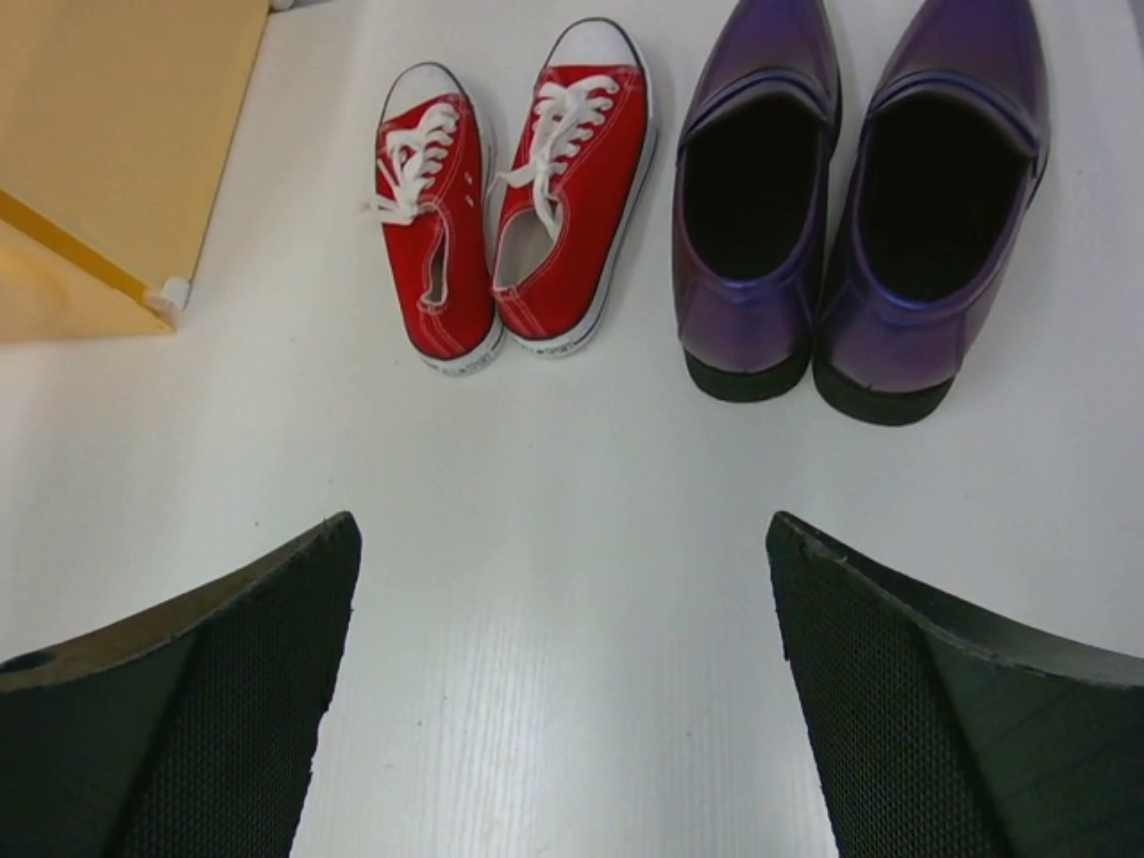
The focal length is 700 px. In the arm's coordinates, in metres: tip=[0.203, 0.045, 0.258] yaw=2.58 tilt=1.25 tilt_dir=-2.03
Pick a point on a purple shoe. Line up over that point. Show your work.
Purple shoe: pixel (951, 161)
Where the gripper would land: (692, 634)
Offset right in the image ≈ 0.149 m
Offset up in the image ≈ 0.207 m
Image right, in the arm's axes = (cos(yaw), sin(yaw)) = (cos(2.58), sin(2.58)) = (-0.846, 0.533)
Image up, in the arm's axes = (-sin(yaw), cos(yaw)) = (-0.533, -0.846)
Move = offset right · image right + offset up · image up = 0.149 · (-0.846, 0.533) + 0.207 · (-0.533, -0.846) = (-0.236, -0.096) m
Goal = tip + move = (0.203, 0.045) + (-0.236, -0.096) = (-0.033, -0.051) m
Length of the move = √((-0.236)² + (-0.096)²) = 0.255 m
Lined up already (within 0.02 m)? 0.255 ≥ 0.02, so no
